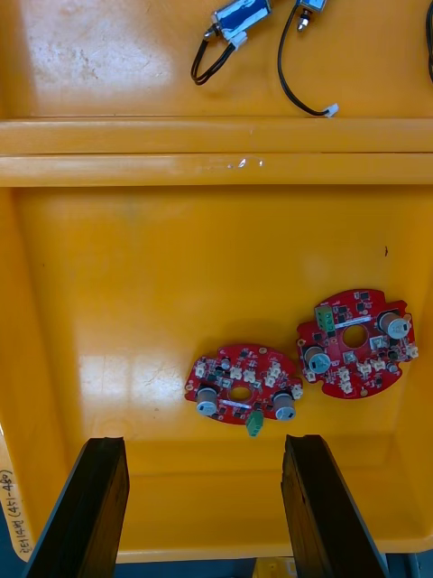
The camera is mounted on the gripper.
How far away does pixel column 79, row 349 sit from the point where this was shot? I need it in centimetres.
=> About 28.2 cm from the camera.
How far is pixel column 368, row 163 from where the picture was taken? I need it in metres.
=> Roughly 0.175 m from the viewpoint.
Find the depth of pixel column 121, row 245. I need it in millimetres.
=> Around 251 mm.
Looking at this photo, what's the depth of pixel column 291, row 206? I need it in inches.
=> 9.6 in.
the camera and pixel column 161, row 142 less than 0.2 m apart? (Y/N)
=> Y
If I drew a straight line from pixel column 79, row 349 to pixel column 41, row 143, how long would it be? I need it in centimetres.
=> Straight line: 16.8 cm.
